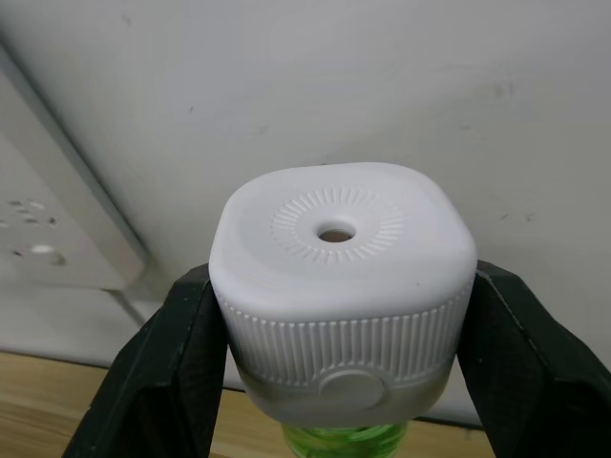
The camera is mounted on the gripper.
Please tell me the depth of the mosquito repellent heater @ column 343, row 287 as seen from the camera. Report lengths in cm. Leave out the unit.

6.6

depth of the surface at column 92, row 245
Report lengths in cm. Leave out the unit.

21.5

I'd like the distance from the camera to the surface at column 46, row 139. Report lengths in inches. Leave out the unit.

6.7

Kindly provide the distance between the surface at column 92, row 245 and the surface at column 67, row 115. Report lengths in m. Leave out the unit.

0.074

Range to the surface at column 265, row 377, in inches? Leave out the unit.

3.0

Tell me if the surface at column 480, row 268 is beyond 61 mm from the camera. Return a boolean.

true

